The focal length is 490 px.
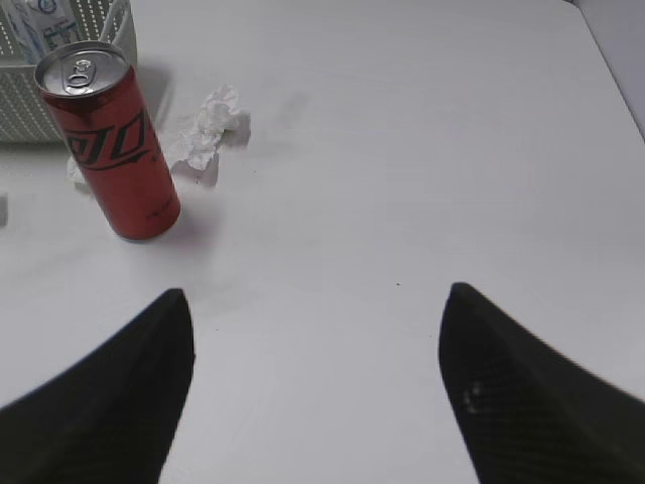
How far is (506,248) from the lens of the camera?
38.6 cm

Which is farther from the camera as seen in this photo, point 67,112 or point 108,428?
point 67,112

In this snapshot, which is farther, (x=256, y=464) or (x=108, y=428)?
(x=256, y=464)

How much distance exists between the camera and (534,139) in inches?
18.18

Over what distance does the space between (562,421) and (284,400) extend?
10.42 inches

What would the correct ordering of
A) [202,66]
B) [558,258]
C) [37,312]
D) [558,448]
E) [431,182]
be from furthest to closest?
[202,66]
[431,182]
[558,258]
[37,312]
[558,448]

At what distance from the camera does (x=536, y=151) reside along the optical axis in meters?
0.452

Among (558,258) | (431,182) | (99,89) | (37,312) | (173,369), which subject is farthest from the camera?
(431,182)

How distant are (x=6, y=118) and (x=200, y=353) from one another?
262 mm

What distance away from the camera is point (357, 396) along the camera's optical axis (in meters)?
0.313

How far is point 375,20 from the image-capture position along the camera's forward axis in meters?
0.586

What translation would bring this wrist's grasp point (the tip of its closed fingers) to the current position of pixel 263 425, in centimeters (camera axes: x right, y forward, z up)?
(-3.6, 18.1, -9.7)

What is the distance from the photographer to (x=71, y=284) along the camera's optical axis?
0.365m

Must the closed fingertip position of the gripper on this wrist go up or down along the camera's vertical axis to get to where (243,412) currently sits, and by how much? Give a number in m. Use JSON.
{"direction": "down", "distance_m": 0.092}

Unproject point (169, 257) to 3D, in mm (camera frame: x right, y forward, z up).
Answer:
(-119, 379, -26)

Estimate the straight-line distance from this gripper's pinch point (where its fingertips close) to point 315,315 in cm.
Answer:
23.2

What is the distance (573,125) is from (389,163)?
0.185 m

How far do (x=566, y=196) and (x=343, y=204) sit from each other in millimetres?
189

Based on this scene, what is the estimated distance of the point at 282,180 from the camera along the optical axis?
16.92 inches

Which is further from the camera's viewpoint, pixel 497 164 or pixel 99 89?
pixel 497 164

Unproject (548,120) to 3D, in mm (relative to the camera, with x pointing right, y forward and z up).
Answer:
(215, 479, 99)

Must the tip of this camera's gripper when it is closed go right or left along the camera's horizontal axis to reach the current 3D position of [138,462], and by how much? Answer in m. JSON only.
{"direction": "left", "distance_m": 0.032}

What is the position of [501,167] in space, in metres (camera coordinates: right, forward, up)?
(0.156, 0.440, 0.049)

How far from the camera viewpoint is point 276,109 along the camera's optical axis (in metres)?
0.488

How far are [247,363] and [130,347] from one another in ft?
0.812

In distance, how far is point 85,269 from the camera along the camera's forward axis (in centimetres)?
37.3

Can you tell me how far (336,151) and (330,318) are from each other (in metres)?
0.169
